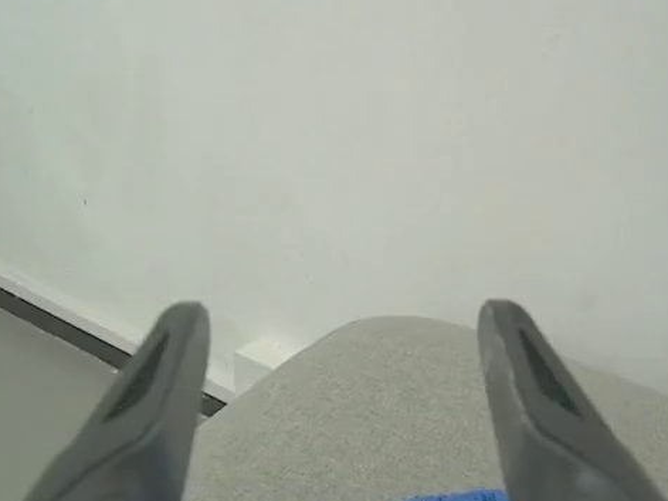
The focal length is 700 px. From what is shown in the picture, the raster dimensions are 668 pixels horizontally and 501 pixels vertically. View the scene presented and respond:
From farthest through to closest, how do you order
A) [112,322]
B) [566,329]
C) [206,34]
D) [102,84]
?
[112,322]
[102,84]
[206,34]
[566,329]

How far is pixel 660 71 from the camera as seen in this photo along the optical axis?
0.51m

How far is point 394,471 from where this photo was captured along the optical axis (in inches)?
14.42

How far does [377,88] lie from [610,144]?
0.22 metres

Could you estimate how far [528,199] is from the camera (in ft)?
2.01

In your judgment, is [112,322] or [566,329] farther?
[112,322]

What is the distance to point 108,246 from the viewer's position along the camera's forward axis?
0.98 metres

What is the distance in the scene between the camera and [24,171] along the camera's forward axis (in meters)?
1.04

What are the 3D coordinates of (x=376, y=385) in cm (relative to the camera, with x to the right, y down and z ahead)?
(2.6, 8.5, 44.4)

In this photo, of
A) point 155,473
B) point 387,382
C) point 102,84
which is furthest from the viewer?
point 102,84

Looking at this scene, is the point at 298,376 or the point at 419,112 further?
the point at 419,112

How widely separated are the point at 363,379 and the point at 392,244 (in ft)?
0.92

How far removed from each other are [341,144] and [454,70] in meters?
0.15

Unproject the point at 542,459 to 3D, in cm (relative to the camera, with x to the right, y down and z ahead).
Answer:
(2.3, 2.3, 7.8)

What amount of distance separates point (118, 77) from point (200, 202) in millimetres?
181

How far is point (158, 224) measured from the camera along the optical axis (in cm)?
90.9

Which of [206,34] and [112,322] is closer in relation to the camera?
[206,34]

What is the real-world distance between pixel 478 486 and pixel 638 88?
1.104ft

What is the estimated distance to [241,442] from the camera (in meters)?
0.40

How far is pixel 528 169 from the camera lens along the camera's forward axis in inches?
23.69

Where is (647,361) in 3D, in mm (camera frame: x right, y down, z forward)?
(270, 97, 602)

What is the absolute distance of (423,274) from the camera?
2.314 feet

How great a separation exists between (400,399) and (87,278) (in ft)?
2.40
